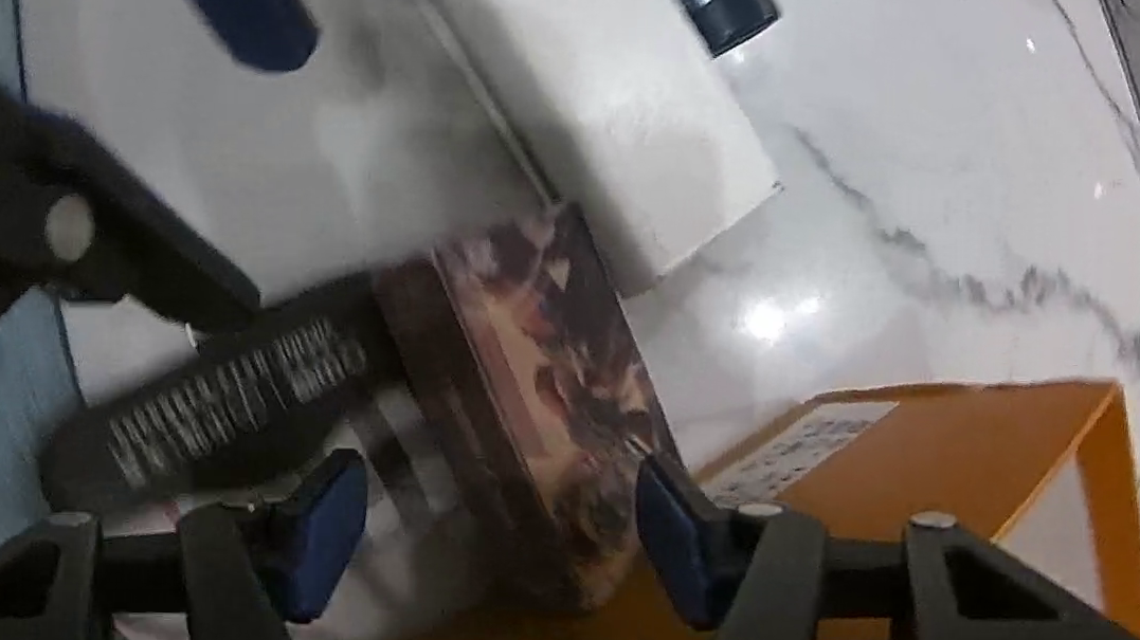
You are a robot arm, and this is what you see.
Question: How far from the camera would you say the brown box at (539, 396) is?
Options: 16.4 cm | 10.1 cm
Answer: 16.4 cm

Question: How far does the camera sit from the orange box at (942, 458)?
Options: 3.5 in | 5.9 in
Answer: 5.9 in

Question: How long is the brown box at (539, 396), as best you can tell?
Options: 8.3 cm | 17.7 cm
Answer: 8.3 cm

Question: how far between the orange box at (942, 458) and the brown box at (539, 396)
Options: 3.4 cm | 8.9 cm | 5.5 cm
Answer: 8.9 cm

